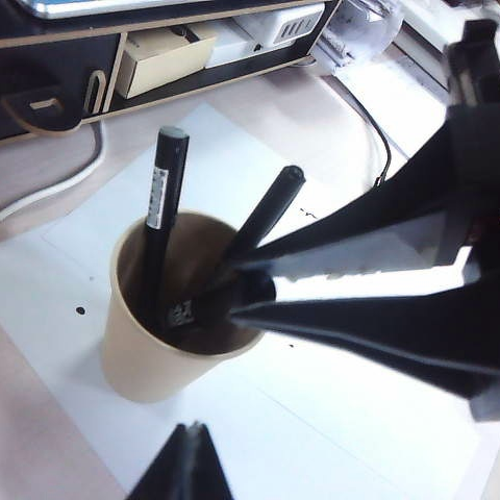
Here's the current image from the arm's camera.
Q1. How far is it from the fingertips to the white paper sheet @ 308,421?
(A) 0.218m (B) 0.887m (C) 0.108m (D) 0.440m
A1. A

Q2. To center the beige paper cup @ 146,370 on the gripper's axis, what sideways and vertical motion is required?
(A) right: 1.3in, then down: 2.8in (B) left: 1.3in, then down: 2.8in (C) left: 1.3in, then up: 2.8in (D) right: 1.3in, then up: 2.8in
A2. B

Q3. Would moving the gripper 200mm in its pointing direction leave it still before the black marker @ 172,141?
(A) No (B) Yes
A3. A

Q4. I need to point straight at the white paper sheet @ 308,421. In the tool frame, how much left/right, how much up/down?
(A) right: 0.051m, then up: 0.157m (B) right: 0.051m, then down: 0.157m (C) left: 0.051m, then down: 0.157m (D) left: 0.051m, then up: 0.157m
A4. B

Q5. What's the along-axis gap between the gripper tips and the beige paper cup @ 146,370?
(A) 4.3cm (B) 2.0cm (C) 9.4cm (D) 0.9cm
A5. C

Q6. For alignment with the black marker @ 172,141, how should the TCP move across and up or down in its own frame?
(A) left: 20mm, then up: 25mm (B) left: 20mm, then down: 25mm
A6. A

